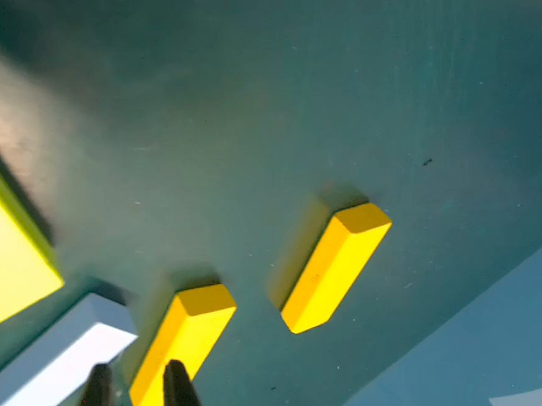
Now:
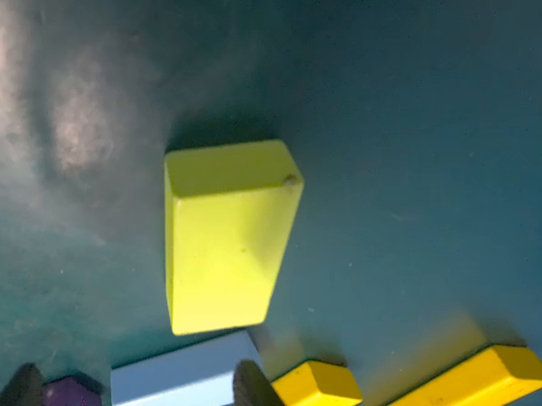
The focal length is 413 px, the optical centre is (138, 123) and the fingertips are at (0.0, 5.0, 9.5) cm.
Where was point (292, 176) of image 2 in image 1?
out of view
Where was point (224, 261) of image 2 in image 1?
out of view
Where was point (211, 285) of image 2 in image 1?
out of view
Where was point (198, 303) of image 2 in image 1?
out of view
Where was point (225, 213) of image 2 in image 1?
out of view
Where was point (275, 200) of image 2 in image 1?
out of view
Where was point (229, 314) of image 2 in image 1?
[26, 294]
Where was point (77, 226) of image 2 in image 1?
out of view
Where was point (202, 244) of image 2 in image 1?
out of view
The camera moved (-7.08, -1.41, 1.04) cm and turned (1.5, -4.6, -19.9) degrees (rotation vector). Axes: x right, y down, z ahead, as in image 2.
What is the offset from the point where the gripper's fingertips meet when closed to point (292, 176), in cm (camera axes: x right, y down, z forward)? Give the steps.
Same point in image 1: out of view, so can't triangulate
Depth by eye ≈ 9.2 cm
Right of the camera = (x - centre x) · depth / focal length = (292 - 138) · 9.2 / 413 = 3.4 cm
Down from the camera = (y - centre y) · depth / focal length = (176 - 123) · 9.2 / 413 = 1.2 cm
From the fingertips = (right, down, depth) - fingertips = (3.4, 1.2, 9.2) - (0.0, 5.0, 9.5) = (3.4, -3.8, -0.3) cm
If I closed now, would that point be between the fingertips? no
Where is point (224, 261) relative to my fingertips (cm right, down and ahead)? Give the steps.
Same point in image 1: out of view, so can't triangulate
Depth by eye ≈ 10.5 cm
Right of the camera ≈ 2.2 cm
Down from the camera ≈ 3.3 cm
From the fingertips = (right, down, depth) - fingertips = (2.2, 3.3, 10.5) - (0.0, 5.0, 9.5) = (2.2, -1.7, 1.0) cm
If I closed now, would that point be between the fingertips? no
